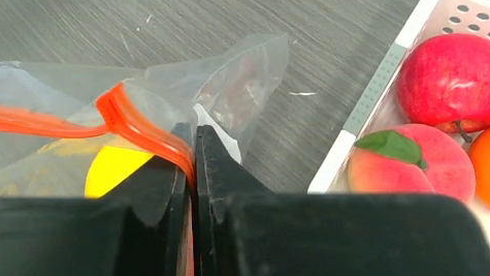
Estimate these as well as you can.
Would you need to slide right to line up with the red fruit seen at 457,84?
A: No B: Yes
B
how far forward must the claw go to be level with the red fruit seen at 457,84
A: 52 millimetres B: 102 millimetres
B
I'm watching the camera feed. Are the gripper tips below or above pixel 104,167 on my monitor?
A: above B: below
A
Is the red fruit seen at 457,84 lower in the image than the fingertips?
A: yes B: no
B
